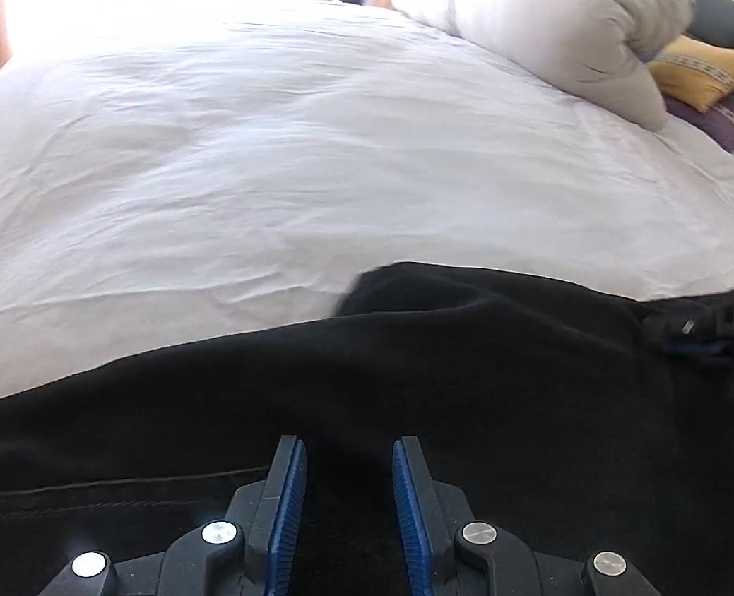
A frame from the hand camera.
<question>is the point at 34,322 nearer to camera compared to the point at 104,30
Write 1 for yes and 0 for no.</question>
<answer>1</answer>
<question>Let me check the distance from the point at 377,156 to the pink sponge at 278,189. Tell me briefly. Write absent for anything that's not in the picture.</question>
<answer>absent</answer>
<question>Find the depth of the bed at 255,166. Use a full sentence. Write absent for anything that's not in the picture.</question>
<answer>The bed at 255,166 has a depth from the camera of 0.294m.</answer>
